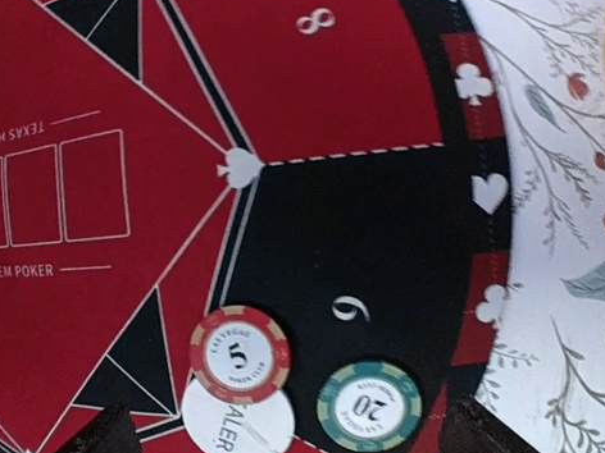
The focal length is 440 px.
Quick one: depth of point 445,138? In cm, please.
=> 15.2 centimetres
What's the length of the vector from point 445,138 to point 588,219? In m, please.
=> 0.067 metres
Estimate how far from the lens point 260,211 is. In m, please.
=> 0.163 metres
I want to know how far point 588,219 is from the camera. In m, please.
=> 0.147 metres
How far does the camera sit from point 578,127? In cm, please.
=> 14.6 centimetres
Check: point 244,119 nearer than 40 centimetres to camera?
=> yes
